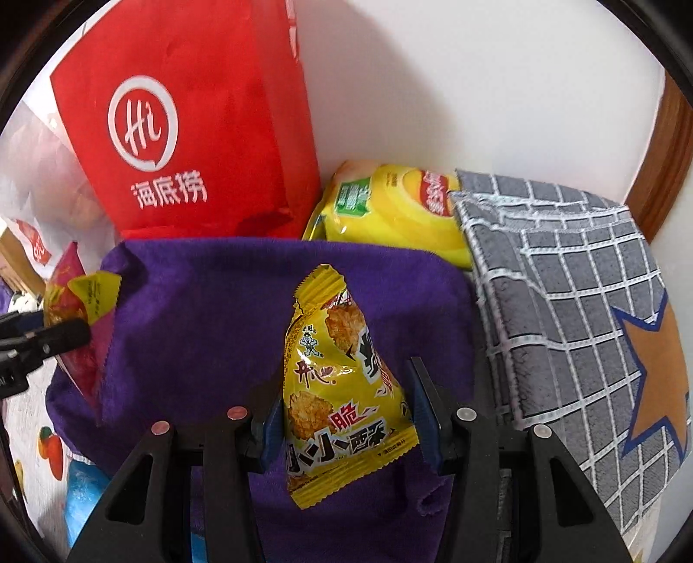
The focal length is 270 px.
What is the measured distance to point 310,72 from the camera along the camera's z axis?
184 mm

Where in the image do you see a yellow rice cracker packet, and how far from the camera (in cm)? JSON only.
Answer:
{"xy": [342, 390], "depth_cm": 8.2}

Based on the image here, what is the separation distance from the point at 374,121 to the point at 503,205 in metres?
0.15

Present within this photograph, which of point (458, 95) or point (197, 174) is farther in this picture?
point (458, 95)

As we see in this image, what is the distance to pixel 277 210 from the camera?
184mm

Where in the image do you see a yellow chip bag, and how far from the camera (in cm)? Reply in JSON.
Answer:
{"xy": [390, 212], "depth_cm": 20.7}

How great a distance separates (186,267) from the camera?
21.8 cm

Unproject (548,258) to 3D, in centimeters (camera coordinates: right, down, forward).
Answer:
(16.7, -3.0, 18.0)

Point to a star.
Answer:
(660, 368)

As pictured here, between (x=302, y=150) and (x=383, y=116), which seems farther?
(x=383, y=116)

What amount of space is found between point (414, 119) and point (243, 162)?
0.17 m

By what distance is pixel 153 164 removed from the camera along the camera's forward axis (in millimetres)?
148

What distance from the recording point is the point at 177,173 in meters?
0.16

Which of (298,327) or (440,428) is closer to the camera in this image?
(440,428)

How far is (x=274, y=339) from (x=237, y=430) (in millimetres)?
118

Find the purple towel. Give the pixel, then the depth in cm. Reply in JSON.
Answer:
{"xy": [208, 312], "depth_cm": 19.7}

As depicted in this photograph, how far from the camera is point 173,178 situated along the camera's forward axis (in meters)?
0.16

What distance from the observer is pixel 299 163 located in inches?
7.64

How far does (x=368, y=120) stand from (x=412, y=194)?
9.2 centimetres

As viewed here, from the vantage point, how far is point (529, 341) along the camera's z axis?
0.12 m

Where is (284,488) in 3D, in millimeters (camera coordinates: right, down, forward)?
(-39, 112, 121)
